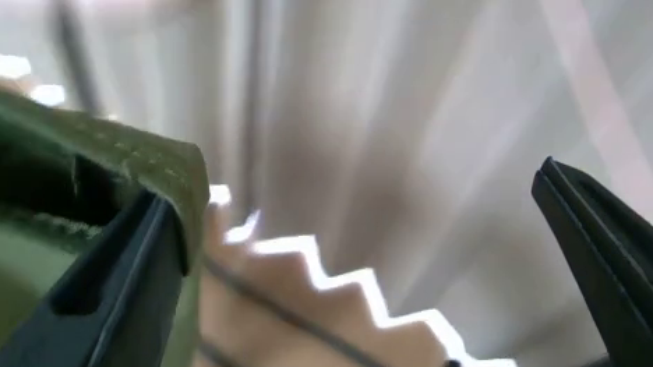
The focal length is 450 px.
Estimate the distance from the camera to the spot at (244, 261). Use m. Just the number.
1.020

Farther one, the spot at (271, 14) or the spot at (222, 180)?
spot at (222, 180)

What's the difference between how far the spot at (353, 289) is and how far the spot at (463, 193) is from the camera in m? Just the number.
0.271

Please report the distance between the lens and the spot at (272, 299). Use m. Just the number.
0.981

